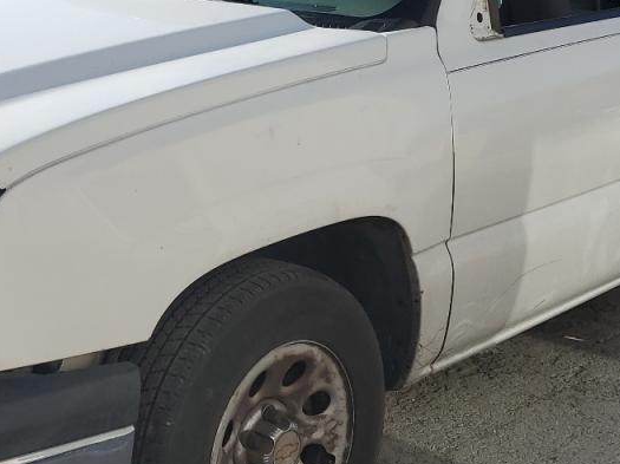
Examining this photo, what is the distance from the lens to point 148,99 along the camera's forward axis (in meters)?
2.49

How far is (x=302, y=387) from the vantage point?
2958mm

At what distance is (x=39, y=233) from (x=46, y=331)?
20 cm

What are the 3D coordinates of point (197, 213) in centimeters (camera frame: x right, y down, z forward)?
(-24, -4, 254)

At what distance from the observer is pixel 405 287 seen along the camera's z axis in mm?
3276

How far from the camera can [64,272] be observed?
7.56 ft

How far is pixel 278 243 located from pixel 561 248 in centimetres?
120

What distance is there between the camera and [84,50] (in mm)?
2779

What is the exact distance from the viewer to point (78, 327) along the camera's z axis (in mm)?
2346

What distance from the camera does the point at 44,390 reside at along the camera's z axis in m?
2.29

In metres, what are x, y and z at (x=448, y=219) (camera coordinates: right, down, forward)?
(0.37, -0.03, 3.32)

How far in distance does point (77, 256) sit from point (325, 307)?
0.77 metres

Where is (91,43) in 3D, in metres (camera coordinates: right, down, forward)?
(-0.52, -0.45, 2.84)

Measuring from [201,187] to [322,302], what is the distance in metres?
0.50

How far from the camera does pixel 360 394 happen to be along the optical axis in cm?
310

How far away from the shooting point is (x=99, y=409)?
2356mm

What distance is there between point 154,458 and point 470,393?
86.5 inches

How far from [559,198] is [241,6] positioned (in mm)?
1178
